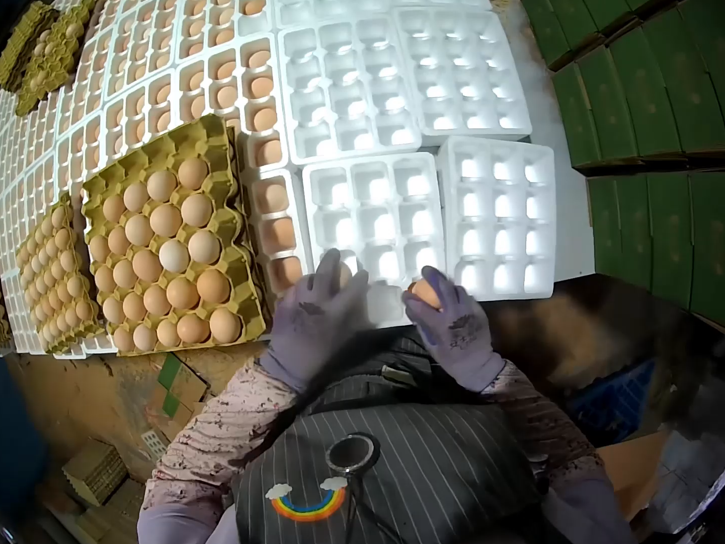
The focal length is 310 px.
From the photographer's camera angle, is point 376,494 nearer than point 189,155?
Yes

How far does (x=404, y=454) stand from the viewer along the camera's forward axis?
8.19 inches

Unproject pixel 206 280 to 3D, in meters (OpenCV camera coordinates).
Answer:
(-0.186, 0.009, 0.335)

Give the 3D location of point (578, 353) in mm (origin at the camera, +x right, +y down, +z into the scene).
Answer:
(1135, 421, 1293)

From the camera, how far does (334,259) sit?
14.15 inches

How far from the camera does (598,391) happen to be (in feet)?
4.159

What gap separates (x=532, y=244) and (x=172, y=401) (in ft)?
6.105

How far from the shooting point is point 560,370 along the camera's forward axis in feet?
4.324

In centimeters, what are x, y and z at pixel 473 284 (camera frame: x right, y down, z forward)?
(18.3, 1.9, 48.9)

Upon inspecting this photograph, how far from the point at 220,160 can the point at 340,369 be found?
1.023 ft

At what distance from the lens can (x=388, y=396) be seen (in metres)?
0.362

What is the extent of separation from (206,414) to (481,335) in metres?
0.334

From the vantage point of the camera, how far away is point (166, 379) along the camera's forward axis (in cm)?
139.1

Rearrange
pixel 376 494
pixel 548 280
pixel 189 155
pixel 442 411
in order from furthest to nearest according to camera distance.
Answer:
pixel 548 280
pixel 189 155
pixel 442 411
pixel 376 494

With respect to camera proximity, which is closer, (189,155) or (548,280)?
(189,155)

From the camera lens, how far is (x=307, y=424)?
282 mm

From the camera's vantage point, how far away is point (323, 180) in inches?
18.32

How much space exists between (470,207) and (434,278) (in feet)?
0.574

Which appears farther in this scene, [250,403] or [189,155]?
[189,155]

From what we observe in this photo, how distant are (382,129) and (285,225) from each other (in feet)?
0.692

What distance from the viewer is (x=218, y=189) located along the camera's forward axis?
333mm

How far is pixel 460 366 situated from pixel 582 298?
1.461 metres

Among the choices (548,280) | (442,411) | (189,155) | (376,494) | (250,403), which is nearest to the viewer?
(376,494)
